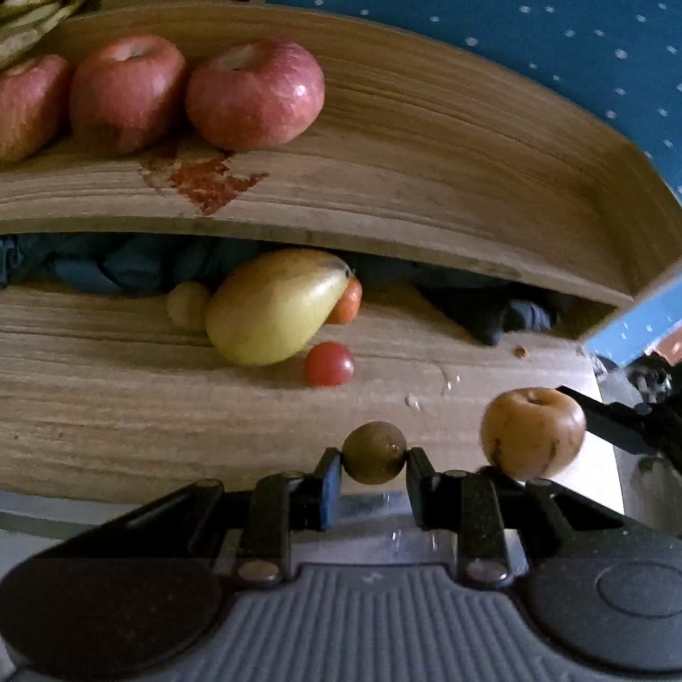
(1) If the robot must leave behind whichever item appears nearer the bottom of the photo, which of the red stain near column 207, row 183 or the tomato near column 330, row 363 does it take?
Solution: The red stain.
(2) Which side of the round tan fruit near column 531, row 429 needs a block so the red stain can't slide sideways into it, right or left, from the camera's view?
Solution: Left.
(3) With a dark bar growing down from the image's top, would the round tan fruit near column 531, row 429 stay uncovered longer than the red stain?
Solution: Yes.
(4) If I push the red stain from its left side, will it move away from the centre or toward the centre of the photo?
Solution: Toward the centre.
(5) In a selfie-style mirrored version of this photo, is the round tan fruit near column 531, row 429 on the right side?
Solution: No.
